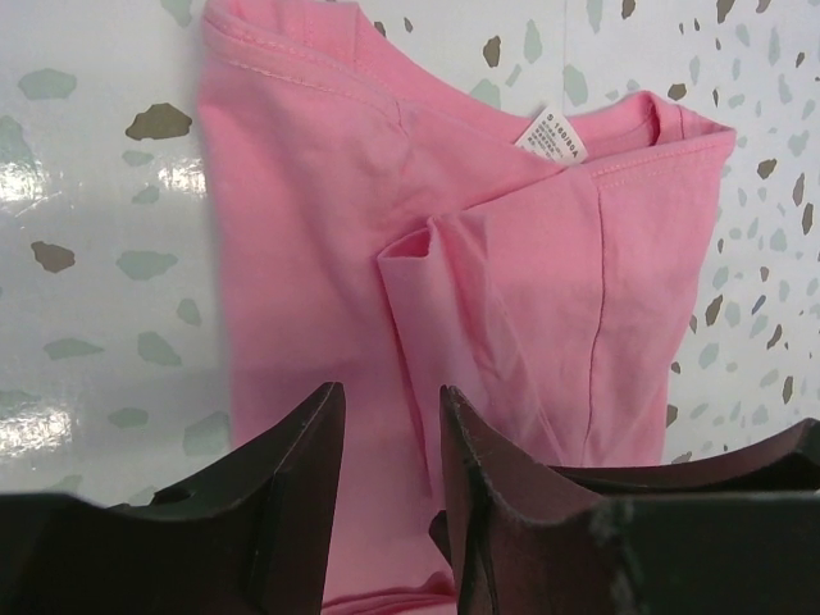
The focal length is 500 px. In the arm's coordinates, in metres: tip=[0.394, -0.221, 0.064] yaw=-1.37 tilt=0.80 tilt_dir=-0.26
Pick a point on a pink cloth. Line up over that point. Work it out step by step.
Pink cloth: pixel (408, 255)
Going straight down, the gripper lands at: (342, 359)
Offset right in the image ≈ 0.022 m
Offset up in the image ≈ 0.039 m
Image right, in the arm's axes = (cos(yaw), sin(yaw)) = (cos(-1.37), sin(-1.37)) = (0.199, -0.980)
Image up, in the arm's axes = (-sin(yaw), cos(yaw)) = (0.980, 0.199)
Move = offset right × image right + offset up × image up = 0.022 × (0.199, -0.980) + 0.039 × (0.980, 0.199) = (0.043, -0.014) m
New position = tip + move = (0.394, -0.221) + (0.043, -0.014) = (0.437, -0.235) m
Length of the move = √(0.043² + (-0.014)²) = 0.045 m
Lined up already (within 0.02 m)? 0.045 ≥ 0.02, so no
